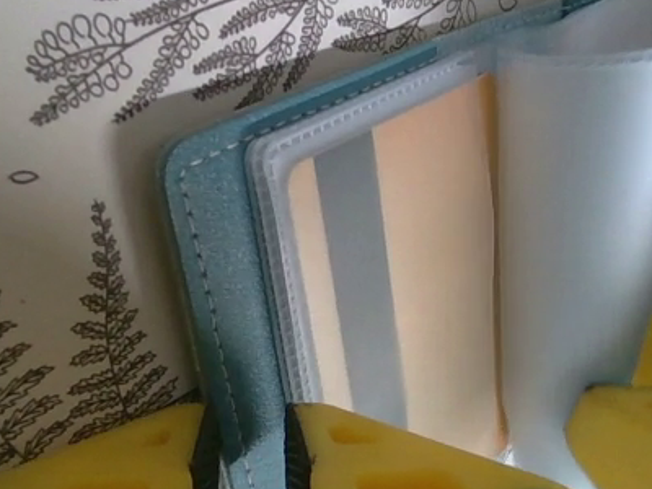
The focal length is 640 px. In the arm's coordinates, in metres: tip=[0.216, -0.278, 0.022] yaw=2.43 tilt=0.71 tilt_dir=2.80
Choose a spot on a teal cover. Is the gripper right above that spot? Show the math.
Teal cover: pixel (212, 297)
Where the gripper would land: (254, 430)
Offset right in the image ≈ -0.006 m
Offset up in the image ≈ 0.021 m
Image right, in the arm's axes = (cos(yaw), sin(yaw)) = (cos(2.43), sin(2.43)) = (-0.757, 0.653)
Image up, in the arm's axes = (-sin(yaw), cos(yaw)) = (-0.653, -0.757)
Move = offset right * image right + offset up * image up = -0.006 * (-0.757, 0.653) + 0.021 * (-0.653, -0.757) = (-0.009, -0.020) m
Goal = tip + move = (0.216, -0.278) + (-0.009, -0.020) = (0.207, -0.298) m
Length of the move = sqrt((-0.009)^2 + (-0.020)^2) = 0.022 m
Lined up (within 0.02 m)? 0.022 >= 0.02, so no
